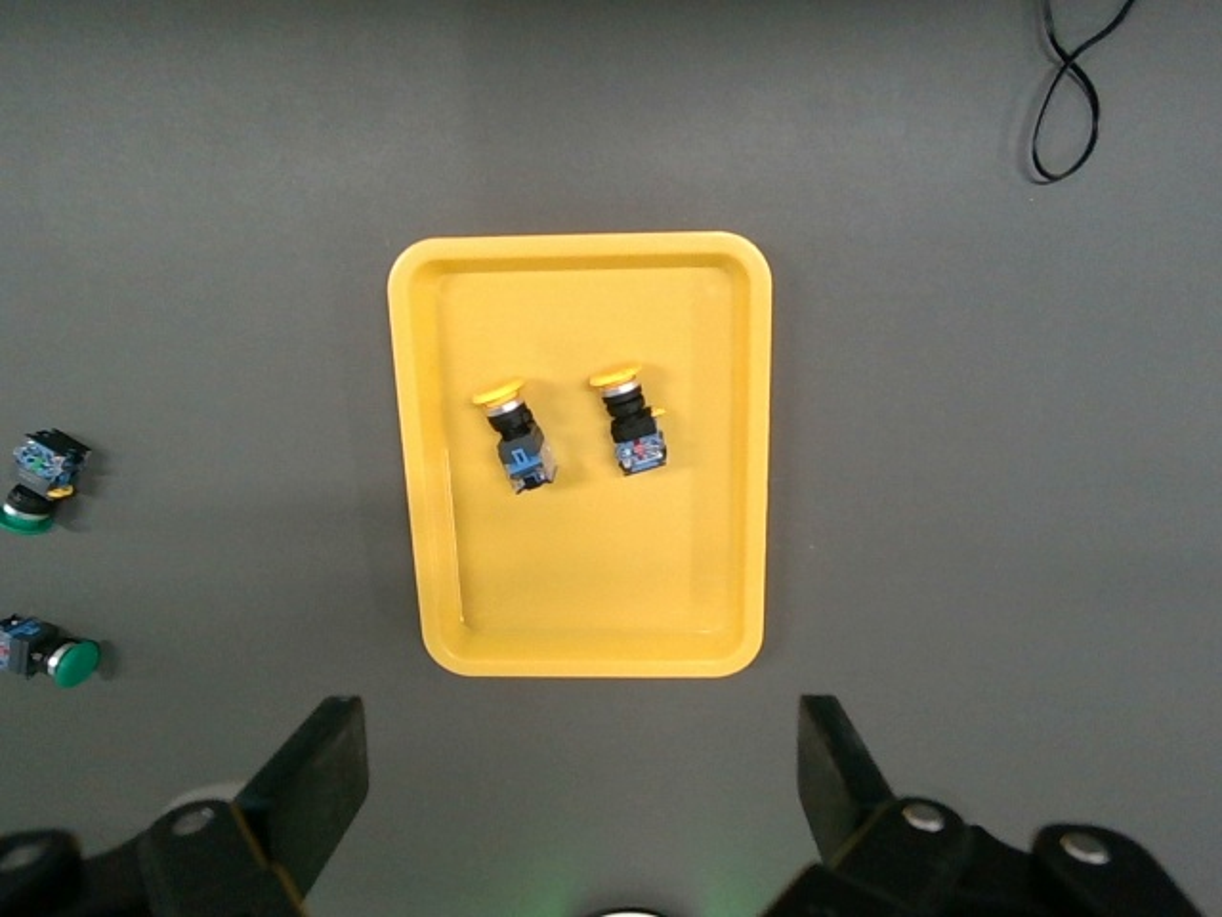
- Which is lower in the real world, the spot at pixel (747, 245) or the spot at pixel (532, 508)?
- The spot at pixel (532, 508).
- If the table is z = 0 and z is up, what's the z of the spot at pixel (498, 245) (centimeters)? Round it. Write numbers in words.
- Three centimetres.
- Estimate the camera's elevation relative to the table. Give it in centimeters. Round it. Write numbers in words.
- Fifty-five centimetres.
